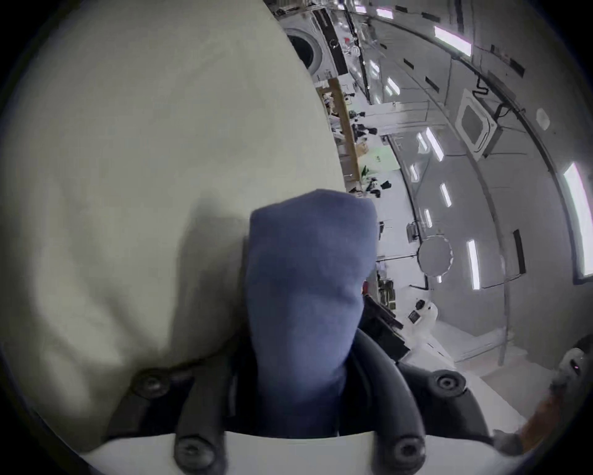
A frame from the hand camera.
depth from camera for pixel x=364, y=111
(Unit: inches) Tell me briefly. From where the picture was taken, pixel x=364, y=111 is about 199.1 inches away.
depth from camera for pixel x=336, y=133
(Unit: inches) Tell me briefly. From where the picture was taken, pixel x=336, y=133 is about 155.0 inches away.
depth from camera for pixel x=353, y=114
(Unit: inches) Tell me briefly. From where the picture was taken, pixel x=353, y=114 is about 169.8 inches away.
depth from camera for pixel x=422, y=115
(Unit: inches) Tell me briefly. From where the picture was taken, pixel x=422, y=115 is about 175.0 inches away.
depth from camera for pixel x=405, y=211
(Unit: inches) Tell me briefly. From where the picture was taken, pixel x=405, y=211 is about 270.6 inches away.
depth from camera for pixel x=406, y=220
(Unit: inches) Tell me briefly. From where the picture was taken, pixel x=406, y=220 is about 268.4 inches away.
